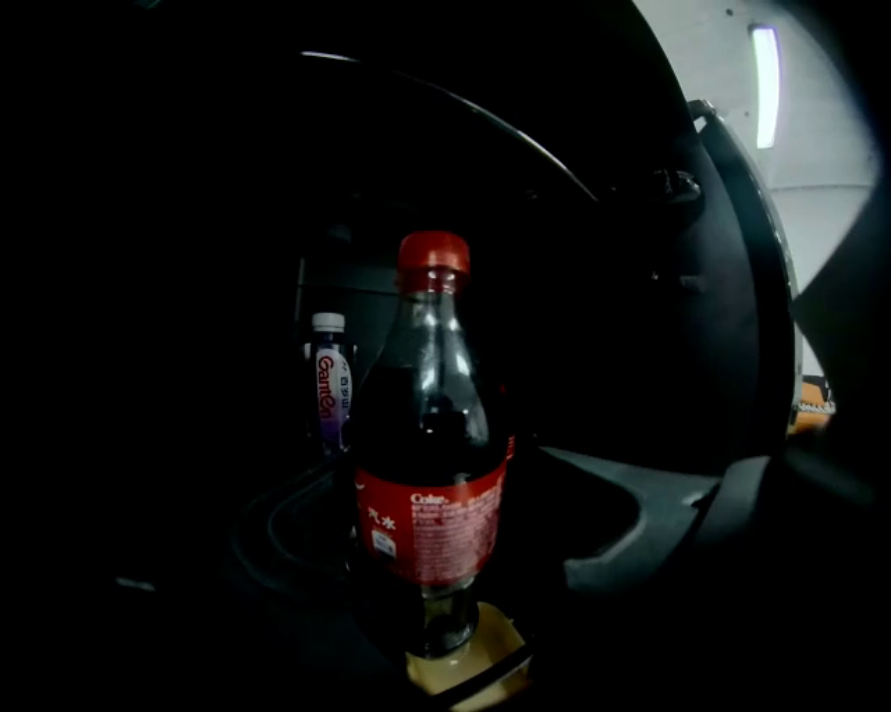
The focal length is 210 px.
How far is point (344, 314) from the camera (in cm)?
22.6
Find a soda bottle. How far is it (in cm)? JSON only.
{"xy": [425, 460], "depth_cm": 5.5}
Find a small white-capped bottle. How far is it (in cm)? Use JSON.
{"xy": [330, 383], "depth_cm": 16.4}
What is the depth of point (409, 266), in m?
0.07
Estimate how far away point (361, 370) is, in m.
0.23
